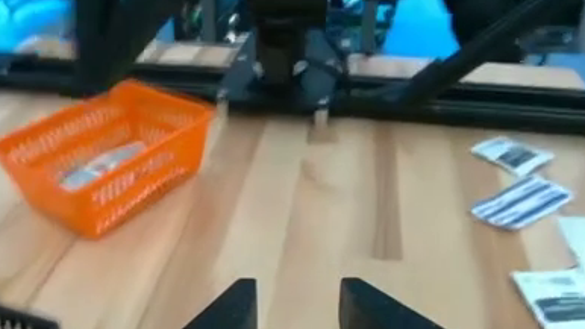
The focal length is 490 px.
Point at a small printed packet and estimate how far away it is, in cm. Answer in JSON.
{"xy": [500, 150], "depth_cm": 48.1}
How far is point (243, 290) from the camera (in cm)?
9.9
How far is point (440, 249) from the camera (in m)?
0.374
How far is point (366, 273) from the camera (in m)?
0.354
